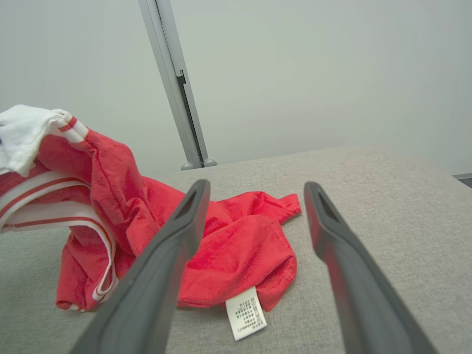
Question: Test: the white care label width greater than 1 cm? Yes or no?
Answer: yes

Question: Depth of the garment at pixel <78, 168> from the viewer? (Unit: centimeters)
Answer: about 18.0 cm

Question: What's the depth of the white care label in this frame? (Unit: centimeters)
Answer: about 17.7 cm

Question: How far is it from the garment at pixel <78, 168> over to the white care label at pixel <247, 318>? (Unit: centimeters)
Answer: about 17.0 cm

